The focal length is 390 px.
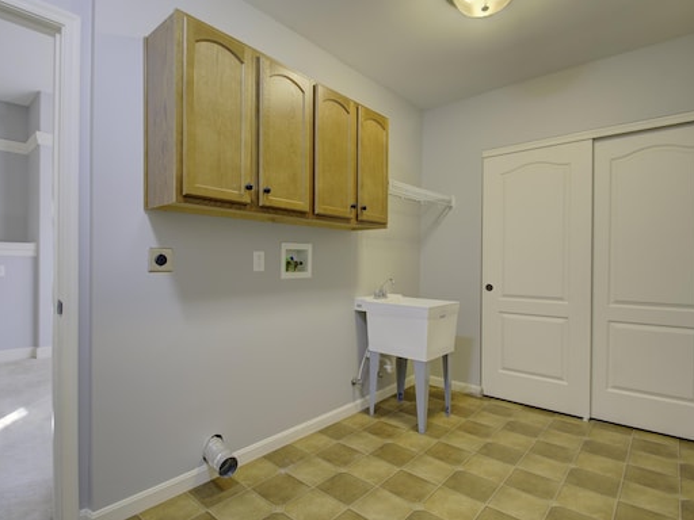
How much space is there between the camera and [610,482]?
2.08 metres

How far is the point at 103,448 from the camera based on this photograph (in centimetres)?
155

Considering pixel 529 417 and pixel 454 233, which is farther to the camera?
pixel 454 233

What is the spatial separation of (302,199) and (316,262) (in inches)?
25.6

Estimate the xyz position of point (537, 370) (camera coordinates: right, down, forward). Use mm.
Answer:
(1451, 853, 3115)

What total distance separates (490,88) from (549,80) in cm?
42

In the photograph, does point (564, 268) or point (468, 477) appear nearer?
point (468, 477)

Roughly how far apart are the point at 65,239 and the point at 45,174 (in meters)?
3.57

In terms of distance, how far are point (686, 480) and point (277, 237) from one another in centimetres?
252

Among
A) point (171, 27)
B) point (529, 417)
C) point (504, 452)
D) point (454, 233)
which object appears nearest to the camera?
point (171, 27)

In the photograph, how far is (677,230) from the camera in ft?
8.74

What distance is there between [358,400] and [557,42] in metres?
2.77

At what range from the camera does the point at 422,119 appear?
376cm

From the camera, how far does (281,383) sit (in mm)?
2338

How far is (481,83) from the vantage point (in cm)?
322

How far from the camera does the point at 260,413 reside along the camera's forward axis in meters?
2.21

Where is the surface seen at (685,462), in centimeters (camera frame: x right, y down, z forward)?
(190, 115, 234)

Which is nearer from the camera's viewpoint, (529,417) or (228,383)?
(228,383)

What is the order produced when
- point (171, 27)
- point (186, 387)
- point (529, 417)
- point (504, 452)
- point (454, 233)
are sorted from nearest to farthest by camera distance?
point (171, 27) < point (186, 387) < point (504, 452) < point (529, 417) < point (454, 233)

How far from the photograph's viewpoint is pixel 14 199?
4354mm

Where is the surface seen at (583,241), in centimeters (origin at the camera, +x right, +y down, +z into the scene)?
(168, -13, 294)

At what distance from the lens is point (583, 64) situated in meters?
2.97

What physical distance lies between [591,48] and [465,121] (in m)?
0.99
